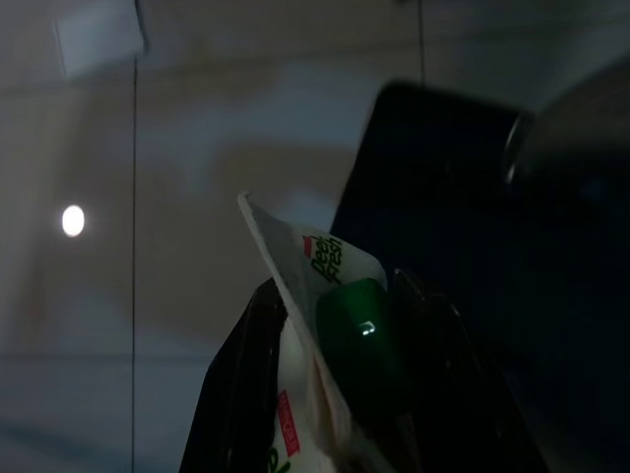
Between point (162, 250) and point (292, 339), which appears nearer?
point (292, 339)

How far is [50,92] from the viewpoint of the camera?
35.18 inches

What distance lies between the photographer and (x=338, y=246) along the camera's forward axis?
10.4 centimetres

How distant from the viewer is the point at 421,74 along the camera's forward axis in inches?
30.58

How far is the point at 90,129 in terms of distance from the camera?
0.867 meters

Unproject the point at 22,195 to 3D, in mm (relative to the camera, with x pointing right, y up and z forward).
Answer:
(-667, 93, 902)

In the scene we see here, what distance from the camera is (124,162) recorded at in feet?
2.824

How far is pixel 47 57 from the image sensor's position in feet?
2.953

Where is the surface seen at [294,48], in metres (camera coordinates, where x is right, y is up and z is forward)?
(-0.044, 0.391, 0.833)

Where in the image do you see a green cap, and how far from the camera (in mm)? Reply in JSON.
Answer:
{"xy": [353, 347], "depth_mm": 82}

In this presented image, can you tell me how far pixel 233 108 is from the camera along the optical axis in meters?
0.837

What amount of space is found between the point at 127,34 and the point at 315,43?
1.397 feet

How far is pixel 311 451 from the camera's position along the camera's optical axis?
0.068 m

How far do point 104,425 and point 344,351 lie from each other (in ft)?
3.142

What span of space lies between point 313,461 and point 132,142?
911 mm

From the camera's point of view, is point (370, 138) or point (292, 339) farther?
point (370, 138)

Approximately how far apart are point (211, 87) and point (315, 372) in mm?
878
